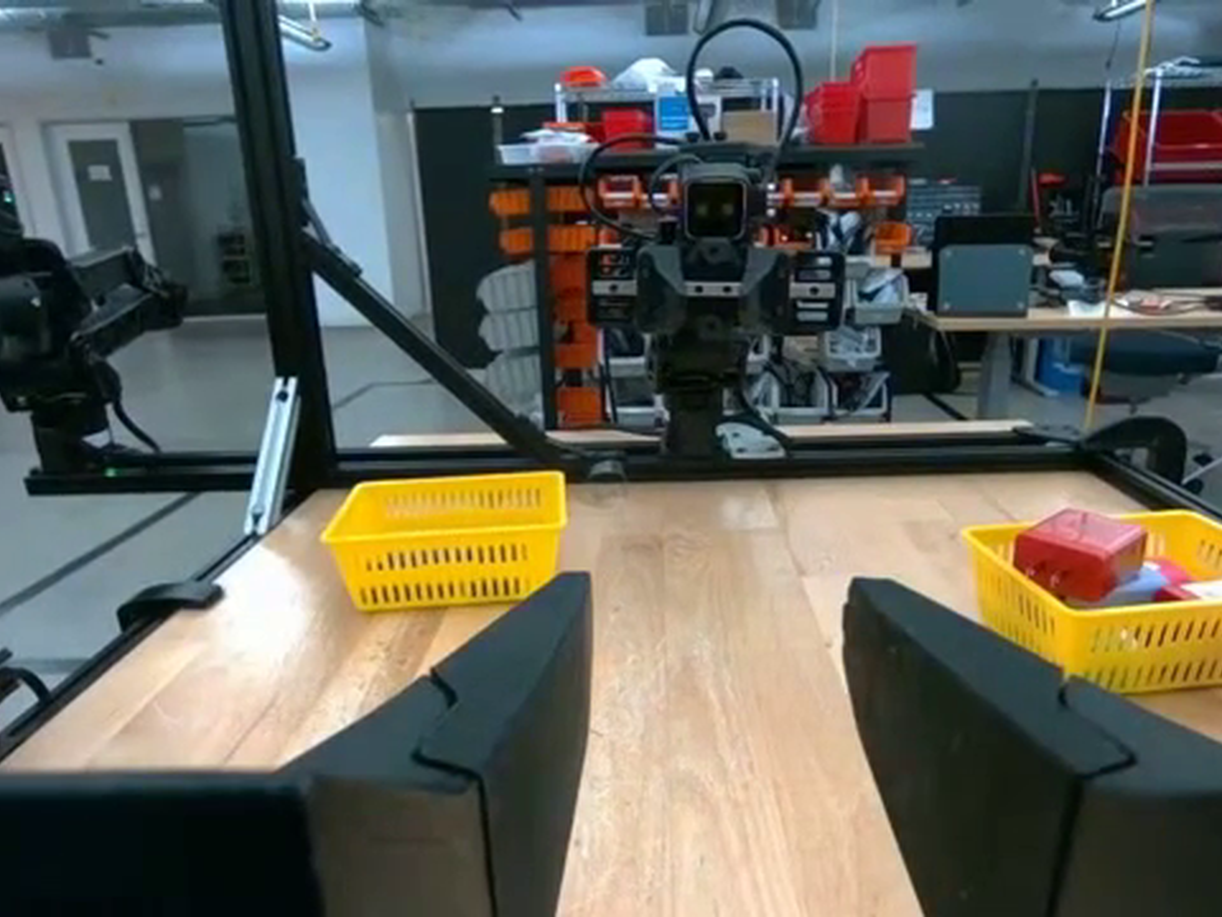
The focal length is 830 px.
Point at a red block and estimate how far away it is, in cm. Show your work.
Pixel: (1080, 551)
Opposite edges: (1014, 555), (1144, 555)
Size in pixels = 1144 - 1014 = 130 px
Real size: about 6.4 cm
Distance from the camera = focal length * real size / size in pixels = 830 * 6.4 / 130 = 40.9 cm
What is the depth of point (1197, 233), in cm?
300.0
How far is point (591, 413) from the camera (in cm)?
299.0
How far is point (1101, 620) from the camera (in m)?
0.384
